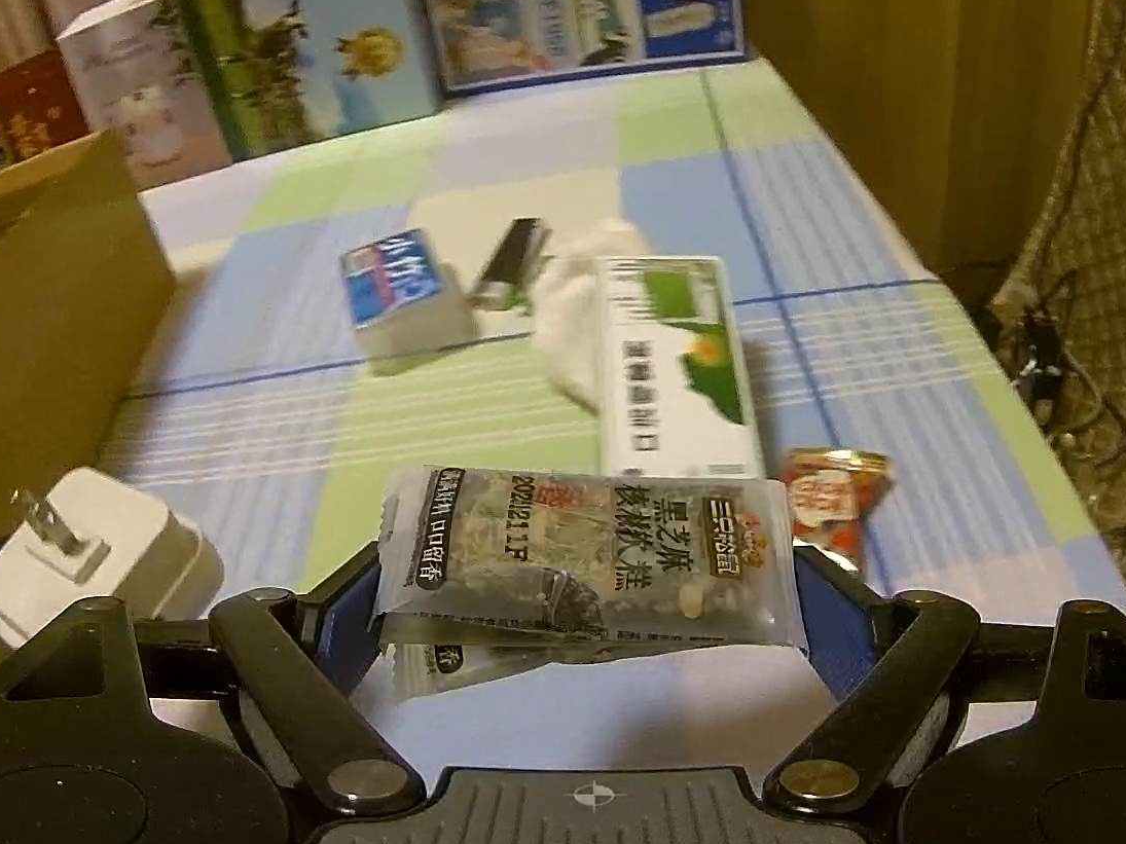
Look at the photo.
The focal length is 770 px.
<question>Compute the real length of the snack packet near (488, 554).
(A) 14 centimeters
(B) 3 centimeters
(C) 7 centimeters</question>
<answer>C</answer>
